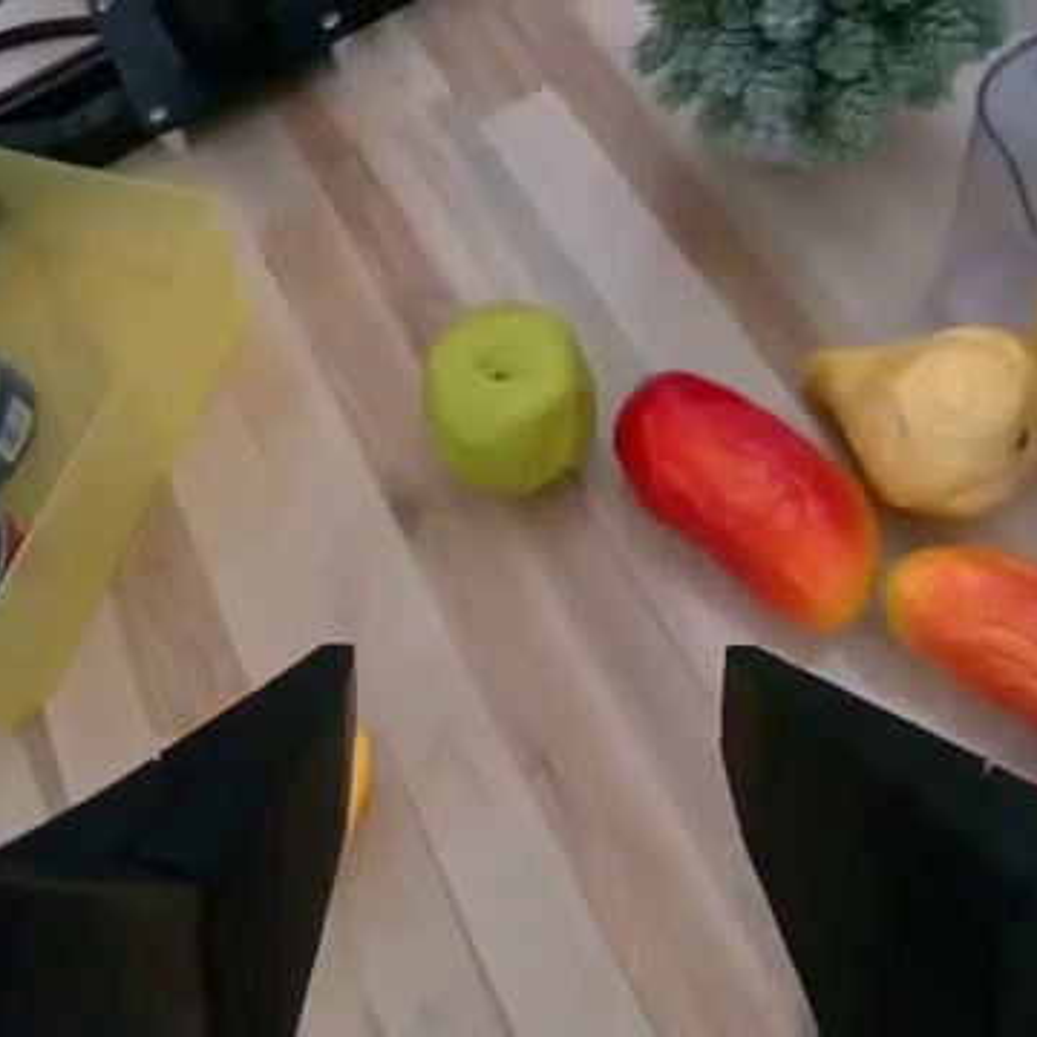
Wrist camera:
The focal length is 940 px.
<question>Were the red fruit at (x=733, y=479) exchanged with an item placed at the very middle of the picture, in which direction, right or left, would the item be carried?
A) right
B) left</question>
<answer>A</answer>
<question>Turning the photo upside down by spinning it 180 degrees, on which side would the red fruit at (x=733, y=479) appear, right or left?
A) left
B) right</question>
<answer>A</answer>
